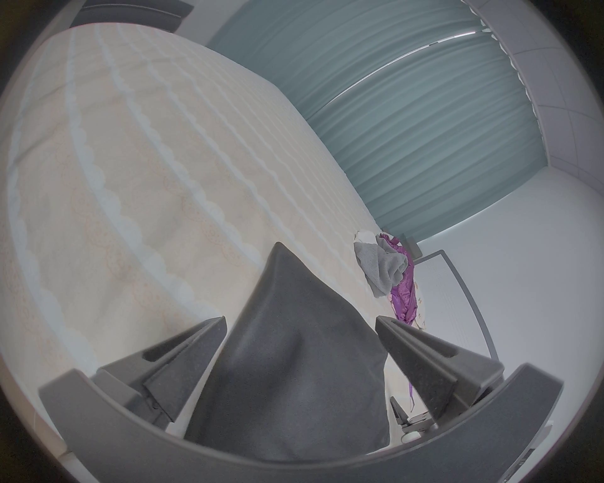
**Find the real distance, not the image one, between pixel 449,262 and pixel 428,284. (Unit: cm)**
29.6 cm.

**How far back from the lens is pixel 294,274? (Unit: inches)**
7.4 in.

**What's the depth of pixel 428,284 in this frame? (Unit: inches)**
43.7 in.

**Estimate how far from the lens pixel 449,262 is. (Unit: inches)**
43.6 in.

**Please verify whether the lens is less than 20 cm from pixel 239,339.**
Yes.

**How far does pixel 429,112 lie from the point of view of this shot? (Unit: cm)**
92.7 cm.

